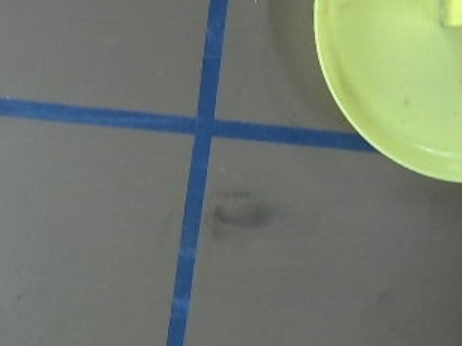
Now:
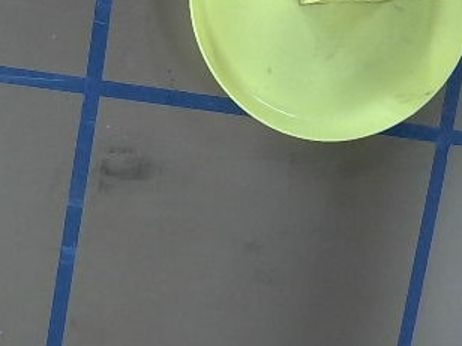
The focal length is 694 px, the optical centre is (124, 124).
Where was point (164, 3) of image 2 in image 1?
[283, 31]
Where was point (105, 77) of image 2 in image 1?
[218, 115]
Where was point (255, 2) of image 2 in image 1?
[389, 25]
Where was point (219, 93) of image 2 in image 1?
[347, 129]
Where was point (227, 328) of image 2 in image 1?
out of view
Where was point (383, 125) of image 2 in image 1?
out of view
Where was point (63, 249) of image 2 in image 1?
[175, 301]
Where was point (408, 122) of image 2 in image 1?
out of view
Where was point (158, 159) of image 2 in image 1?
[278, 204]
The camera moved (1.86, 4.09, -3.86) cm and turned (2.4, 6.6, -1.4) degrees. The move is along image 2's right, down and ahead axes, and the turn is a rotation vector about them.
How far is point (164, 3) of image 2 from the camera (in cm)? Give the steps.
Match in image 1: (283, 31)
Lens distortion: small
Corrected for the turn = (283, 31) rotated by (-2.4, -6.6, 1.4) degrees = (202, 65)
Shift in y = 65 - 3 = 62 px
Pixels from centre = 65 - 124 = -59 px
Depth = (focal length × move down - pixels from centre × move ahead) / shift = (694 × 4.09 - (-59) × (-3.86)) / 62 = (2838.46 - 227.74) / 62 = 2610.72 / 62 = 42.1 cm
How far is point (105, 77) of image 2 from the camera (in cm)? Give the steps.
Match in image 1: (218, 115)
Lens distortion: small
Corrected for the turn = (218, 115) rotated by (-2.4, -6.6, 1.4) degrees = (137, 145)
Shift in y = 145 - 77 = 68 px
Pixels from centre = 145 - 124 = 21 px
Depth = (focal length × move down - pixels from centre × move ahead) / shift = (694 × 4.09 - 21 × (-3.86)) / 68 = (2838.46 - (-81.06)) / 68 = 2919.52 / 68 = 42.9 cm
